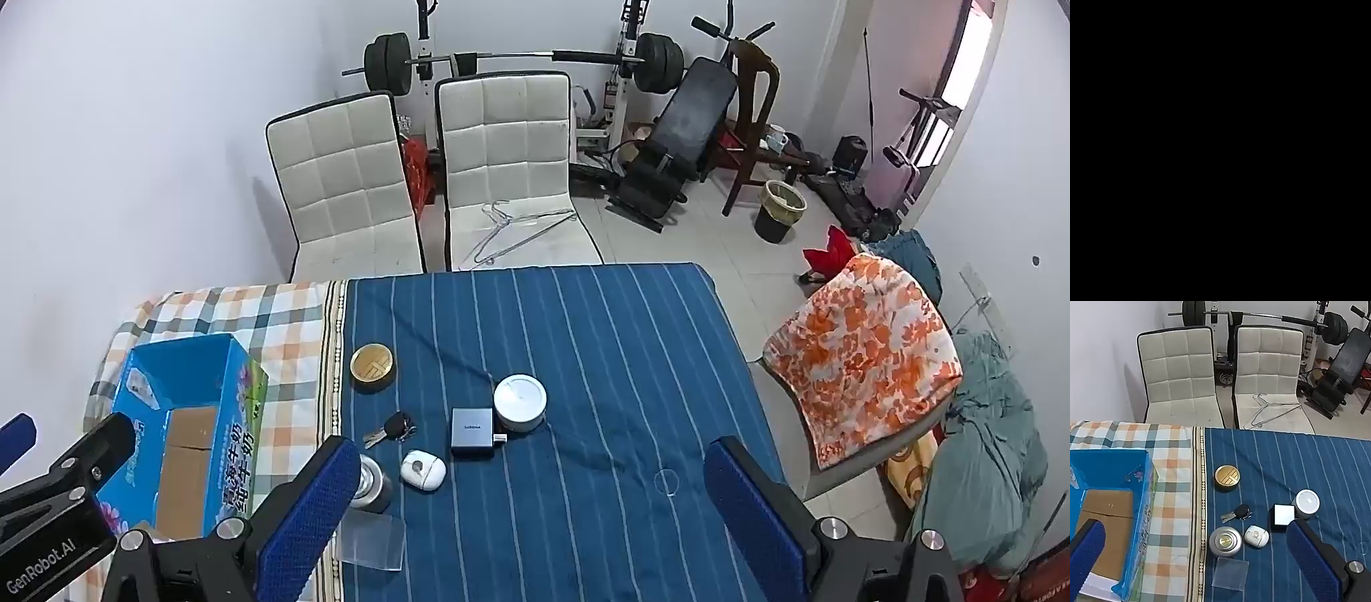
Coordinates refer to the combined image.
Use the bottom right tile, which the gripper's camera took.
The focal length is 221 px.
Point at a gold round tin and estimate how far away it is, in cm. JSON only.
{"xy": [1227, 477], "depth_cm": 55.1}
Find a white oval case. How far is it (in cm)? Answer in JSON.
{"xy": [1257, 536], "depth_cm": 46.0}
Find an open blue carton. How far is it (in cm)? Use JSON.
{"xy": [1113, 534], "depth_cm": 48.8}
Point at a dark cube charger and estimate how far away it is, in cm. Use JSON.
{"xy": [1283, 516], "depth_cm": 47.6}
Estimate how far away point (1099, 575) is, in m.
0.421
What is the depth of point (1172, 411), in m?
1.185
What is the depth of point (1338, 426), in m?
1.632
